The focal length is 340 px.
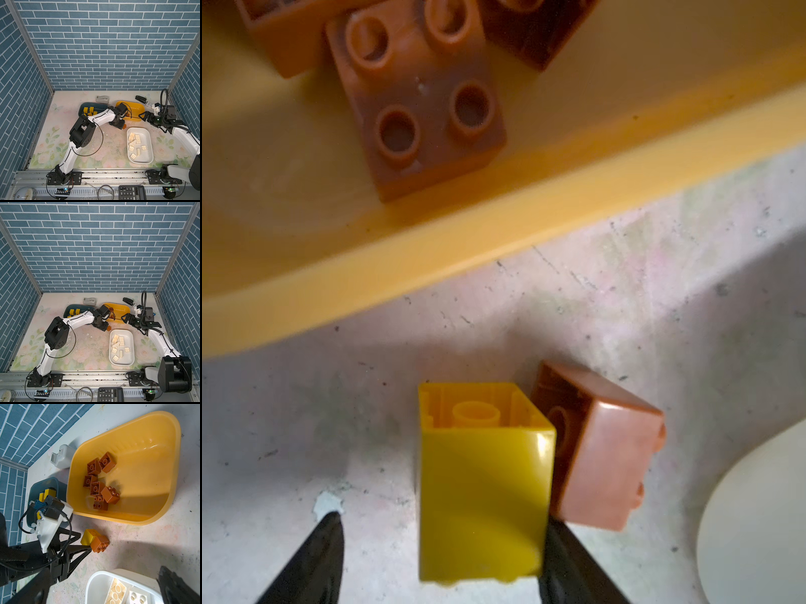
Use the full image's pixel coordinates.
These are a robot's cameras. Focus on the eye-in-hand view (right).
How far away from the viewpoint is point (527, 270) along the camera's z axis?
0.349 feet

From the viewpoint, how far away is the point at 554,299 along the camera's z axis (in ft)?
0.36

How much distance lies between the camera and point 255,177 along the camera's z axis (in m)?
0.07

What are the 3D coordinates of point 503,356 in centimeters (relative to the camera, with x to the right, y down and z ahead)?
(-0.1, 1.6, 10.8)

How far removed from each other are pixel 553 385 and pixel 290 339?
7.9 cm

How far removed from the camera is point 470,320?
10.3 centimetres

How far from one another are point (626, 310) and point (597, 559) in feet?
0.28

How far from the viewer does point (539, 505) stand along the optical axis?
8.2 centimetres

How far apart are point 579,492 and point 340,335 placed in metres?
0.07

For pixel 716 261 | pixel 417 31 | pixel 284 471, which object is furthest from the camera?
pixel 716 261

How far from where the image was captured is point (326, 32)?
6.5 cm

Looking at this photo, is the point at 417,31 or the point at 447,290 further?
the point at 447,290

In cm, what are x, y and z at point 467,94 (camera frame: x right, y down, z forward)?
(-0.8, -4.0, 7.2)

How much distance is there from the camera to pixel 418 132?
69mm

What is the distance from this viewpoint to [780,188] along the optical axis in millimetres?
128

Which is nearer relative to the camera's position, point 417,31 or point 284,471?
point 417,31
